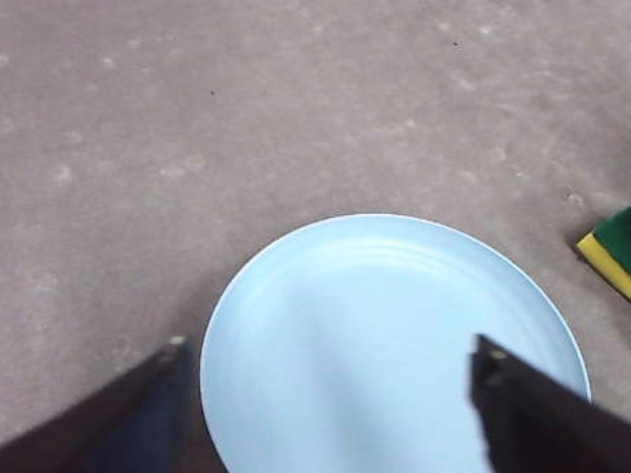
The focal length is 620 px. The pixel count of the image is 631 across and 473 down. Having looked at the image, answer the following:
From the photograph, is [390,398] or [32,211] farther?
[32,211]

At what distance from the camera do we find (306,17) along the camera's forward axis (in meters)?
0.570

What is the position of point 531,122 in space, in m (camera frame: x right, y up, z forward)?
(0.176, 0.093, 0.502)

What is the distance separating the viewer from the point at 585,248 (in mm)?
401

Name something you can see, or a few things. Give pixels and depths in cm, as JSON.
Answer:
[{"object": "plate", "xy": [391, 381], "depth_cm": 34.0}]

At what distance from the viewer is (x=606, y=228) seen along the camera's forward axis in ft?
1.279

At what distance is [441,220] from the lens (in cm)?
42.6

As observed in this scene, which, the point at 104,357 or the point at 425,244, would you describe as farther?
the point at 425,244

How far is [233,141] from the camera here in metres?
0.457

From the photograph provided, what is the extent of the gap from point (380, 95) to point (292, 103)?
74 mm

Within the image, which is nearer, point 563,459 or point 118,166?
point 563,459

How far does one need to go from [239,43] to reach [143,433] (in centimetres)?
47.6

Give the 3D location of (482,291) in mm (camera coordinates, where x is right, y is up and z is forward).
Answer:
(101, -33, 377)

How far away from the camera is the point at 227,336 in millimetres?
337

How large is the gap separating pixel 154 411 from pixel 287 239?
26.4 centimetres

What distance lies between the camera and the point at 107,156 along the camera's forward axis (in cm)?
43.6

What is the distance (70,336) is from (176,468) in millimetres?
97

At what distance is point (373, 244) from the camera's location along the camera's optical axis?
1.276 ft
